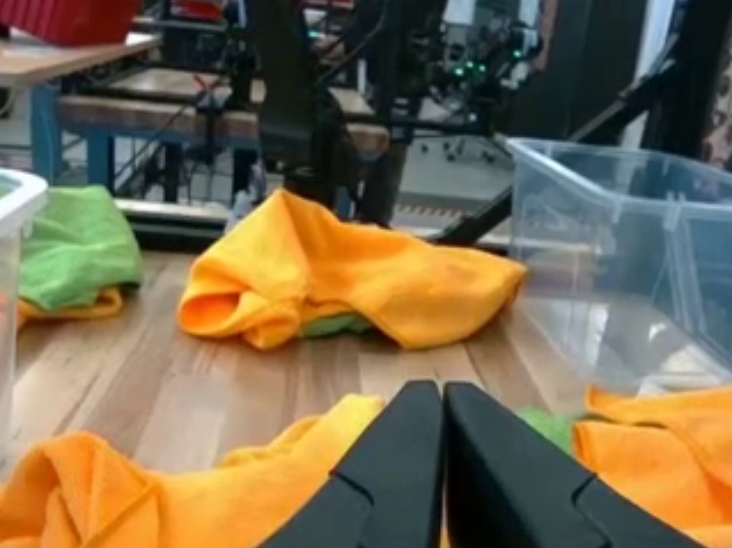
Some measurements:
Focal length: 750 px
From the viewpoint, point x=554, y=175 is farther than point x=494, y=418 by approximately 19.6 inches.
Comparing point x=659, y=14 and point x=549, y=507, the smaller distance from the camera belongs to point x=549, y=507.
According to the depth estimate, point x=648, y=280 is 20.5 inches from the camera.
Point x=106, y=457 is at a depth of 12.8 inches.
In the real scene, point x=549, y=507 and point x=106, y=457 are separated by 11.7 inches, point to point.
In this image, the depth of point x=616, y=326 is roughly 21.0 inches.
